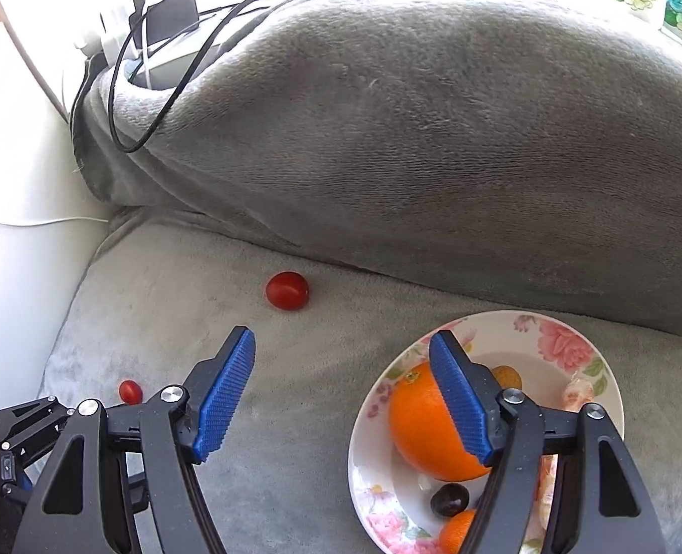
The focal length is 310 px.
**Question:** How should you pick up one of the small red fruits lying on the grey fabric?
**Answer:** Close the gripper slowly and gently around it, since it is soft and could burst if squeezed.

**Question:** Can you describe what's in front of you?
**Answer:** My two blue-padded gripper jaws are open above a soft grey fabric surface. A floral-patterned plate holding orange fruit and other items sits on the right, and small red items lie on the fabric to the left. Behind them is a raised mound of grey fabric, with dark cables near the top left.

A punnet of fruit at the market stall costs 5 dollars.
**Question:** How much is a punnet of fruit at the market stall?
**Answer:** 5 dollars

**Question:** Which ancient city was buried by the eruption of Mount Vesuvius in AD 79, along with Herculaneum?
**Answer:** Pompeii

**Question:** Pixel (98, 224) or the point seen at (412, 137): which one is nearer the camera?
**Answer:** point seen at (412, 137)

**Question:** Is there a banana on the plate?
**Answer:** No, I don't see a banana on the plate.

